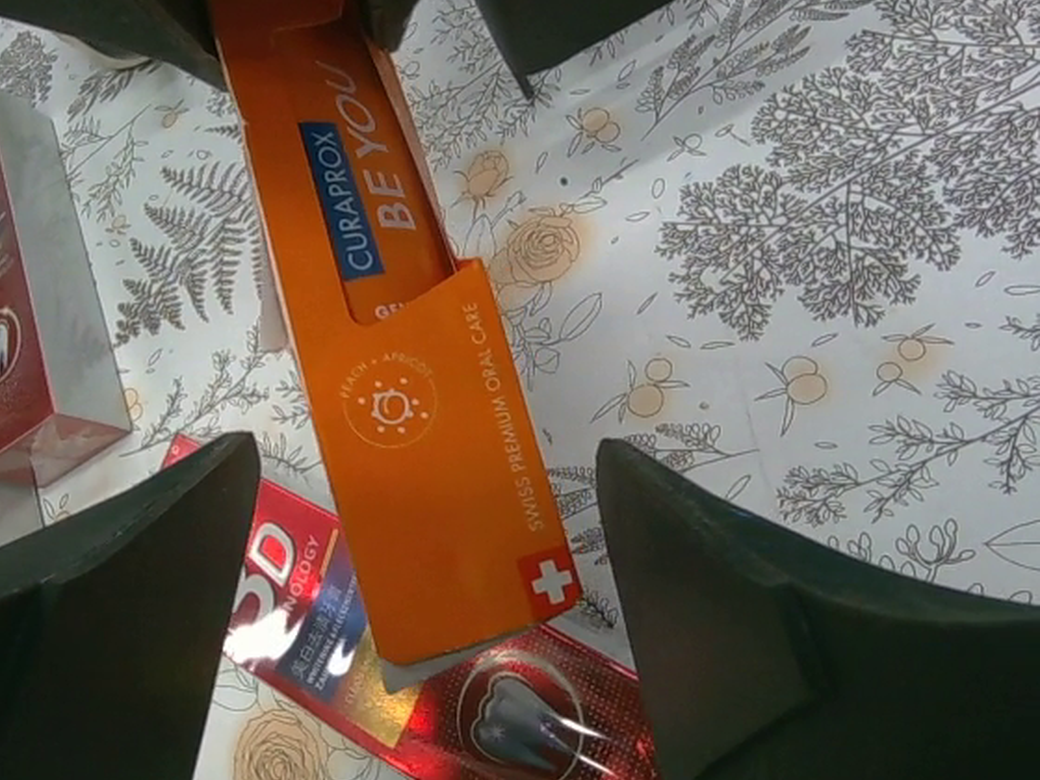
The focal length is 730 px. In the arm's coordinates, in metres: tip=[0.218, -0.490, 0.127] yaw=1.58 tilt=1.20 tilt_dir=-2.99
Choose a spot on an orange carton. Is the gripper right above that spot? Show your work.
Orange carton: at (455, 535)
Spot straight below the gripper: (424, 455)
Offset right in the picture ≈ 0.014 m
Offset up in the picture ≈ -0.017 m
Picture right, in the arm's axes = (cos(yaw), sin(yaw)) = (cos(1.58), sin(1.58)) = (-0.009, 1.000)
Picture up, in the arm's axes = (-sin(yaw), cos(yaw)) = (-1.000, -0.009)
Move = offset right × picture right + offset up × picture up = 0.014 × (-0.009, 1.000) + (-0.017) × (-1.000, -0.009) = (0.017, 0.014) m
Target = tip + move = (0.218, -0.490) + (0.017, 0.014) = (0.235, -0.476) m
Length of the move = √(0.017² + 0.014²) = 0.022 m
Lined up (within 0.02 m)? 0.022 ≥ 0.02, so no
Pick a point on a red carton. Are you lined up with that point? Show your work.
Red carton: at (34, 396)
Spot straight below the gripper: (424, 455)
Offset right in the picture ≈ -0.192 m
Offset up in the picture ≈ 0.046 m
Picture right, in the arm's axes = (cos(yaw), sin(yaw)) = (cos(1.58), sin(1.58)) = (-0.009, 1.000)
Picture up, in the arm's axes = (-sin(yaw), cos(yaw)) = (-1.000, -0.009)
Move = offset right × picture right + offset up × picture up = -0.192 × (-0.009, 1.000) + 0.046 × (-1.000, -0.009) = (-0.044, -0.192) m
Target = tip + move = (0.218, -0.490) + (-0.044, -0.192) = (0.174, -0.682) m
Length of the move = √((-0.044)² + (-0.192)²) = 0.197 m
Lined up (within 0.02 m)? 0.197 ≥ 0.02, so no
